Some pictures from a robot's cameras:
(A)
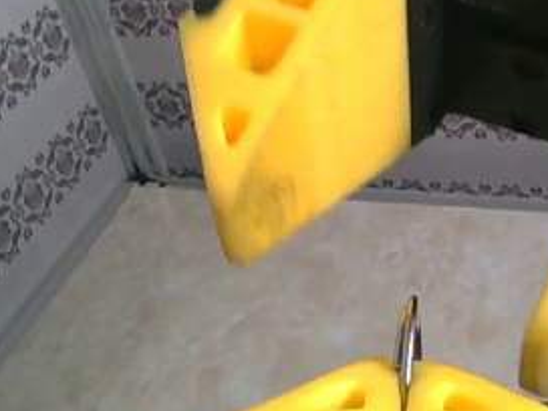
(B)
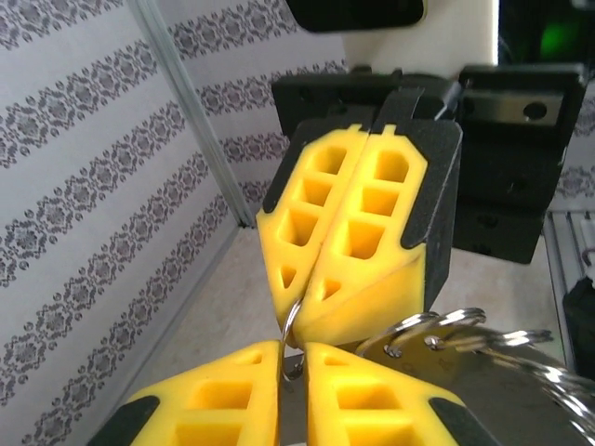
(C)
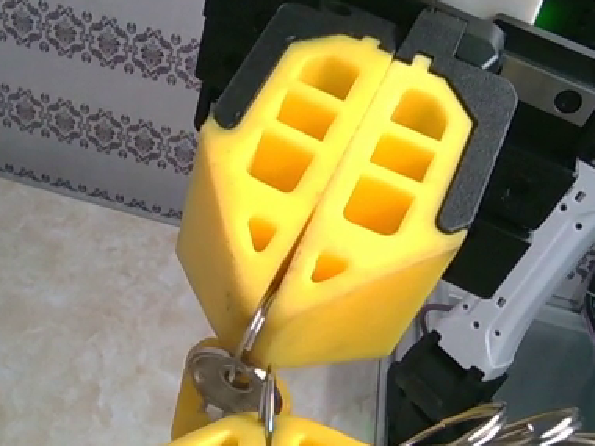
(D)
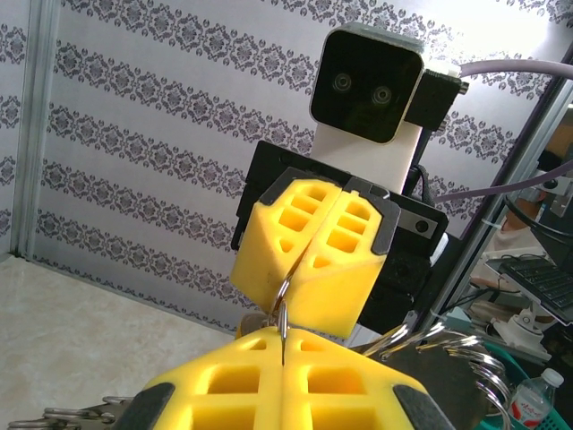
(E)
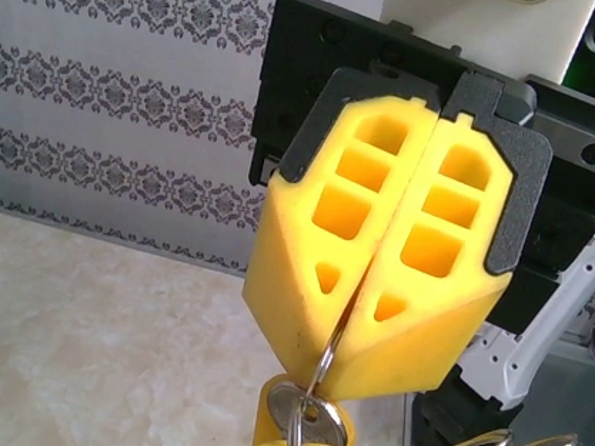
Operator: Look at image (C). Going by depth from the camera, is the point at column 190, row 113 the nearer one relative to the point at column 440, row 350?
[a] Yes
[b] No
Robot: b
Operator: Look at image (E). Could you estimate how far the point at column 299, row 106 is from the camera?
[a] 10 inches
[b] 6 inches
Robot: b
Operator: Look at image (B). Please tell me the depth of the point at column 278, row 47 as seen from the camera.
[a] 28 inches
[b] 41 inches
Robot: a
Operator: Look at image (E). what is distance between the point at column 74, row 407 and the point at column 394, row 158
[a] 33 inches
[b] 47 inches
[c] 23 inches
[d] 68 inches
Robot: c
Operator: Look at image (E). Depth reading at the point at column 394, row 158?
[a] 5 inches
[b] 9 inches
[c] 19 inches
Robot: a
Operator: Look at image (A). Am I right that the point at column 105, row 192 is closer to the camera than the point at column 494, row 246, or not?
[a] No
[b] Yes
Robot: a
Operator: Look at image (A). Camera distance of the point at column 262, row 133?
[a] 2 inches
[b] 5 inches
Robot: b
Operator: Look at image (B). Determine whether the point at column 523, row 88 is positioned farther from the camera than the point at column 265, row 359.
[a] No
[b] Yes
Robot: b
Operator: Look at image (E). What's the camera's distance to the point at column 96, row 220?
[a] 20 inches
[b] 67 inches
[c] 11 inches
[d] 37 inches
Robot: d
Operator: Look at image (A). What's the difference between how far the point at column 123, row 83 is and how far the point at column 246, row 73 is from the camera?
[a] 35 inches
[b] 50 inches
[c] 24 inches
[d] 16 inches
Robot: a
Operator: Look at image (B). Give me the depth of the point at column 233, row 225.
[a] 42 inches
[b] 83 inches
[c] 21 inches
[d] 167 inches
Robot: a
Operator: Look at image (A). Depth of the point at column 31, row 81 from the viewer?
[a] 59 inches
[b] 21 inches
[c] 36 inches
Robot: c
